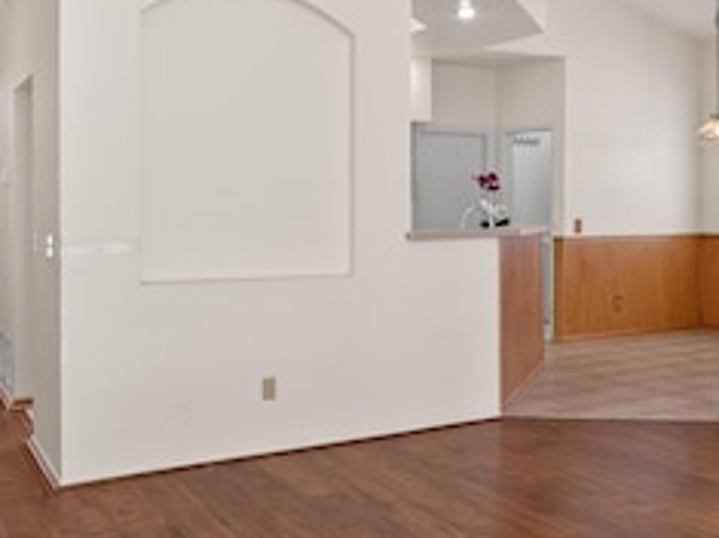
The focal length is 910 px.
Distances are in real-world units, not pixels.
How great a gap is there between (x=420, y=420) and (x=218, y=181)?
170cm

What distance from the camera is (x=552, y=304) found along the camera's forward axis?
330 inches

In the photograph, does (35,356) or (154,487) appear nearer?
(154,487)

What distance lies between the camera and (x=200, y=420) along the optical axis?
458 centimetres

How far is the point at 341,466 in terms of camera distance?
448 centimetres

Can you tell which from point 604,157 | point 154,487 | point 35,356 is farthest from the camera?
point 604,157

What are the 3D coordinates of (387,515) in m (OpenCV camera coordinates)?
(0.13, 0.98, 3.74)

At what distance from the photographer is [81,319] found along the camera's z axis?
14.3ft

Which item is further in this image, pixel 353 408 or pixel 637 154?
pixel 637 154

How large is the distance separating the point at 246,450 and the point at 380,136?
1750 mm

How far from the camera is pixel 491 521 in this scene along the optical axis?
359 cm

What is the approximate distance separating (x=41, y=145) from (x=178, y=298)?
1.12m

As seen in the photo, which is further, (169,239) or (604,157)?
(604,157)

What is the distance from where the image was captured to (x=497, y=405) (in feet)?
17.6

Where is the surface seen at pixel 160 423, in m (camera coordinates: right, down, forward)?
(-0.89, 0.71, 4.50)

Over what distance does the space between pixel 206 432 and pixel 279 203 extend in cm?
118

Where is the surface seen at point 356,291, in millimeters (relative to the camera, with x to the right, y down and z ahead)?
(11, 113, 4895)

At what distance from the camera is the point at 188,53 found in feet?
14.9

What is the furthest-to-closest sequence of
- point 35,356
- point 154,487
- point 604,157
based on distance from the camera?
1. point 604,157
2. point 35,356
3. point 154,487

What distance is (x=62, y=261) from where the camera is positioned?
4.32 meters

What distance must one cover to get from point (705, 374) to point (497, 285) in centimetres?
222

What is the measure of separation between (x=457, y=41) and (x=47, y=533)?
5.01m

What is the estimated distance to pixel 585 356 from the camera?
7448 millimetres
